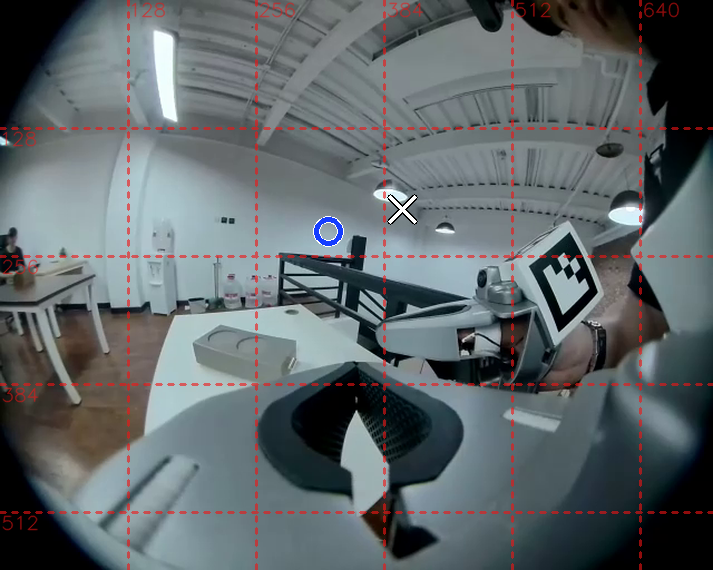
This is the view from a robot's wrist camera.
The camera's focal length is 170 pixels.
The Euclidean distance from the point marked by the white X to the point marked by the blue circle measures 2.75 m.
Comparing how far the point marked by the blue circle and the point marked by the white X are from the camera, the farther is the point marked by the white X.
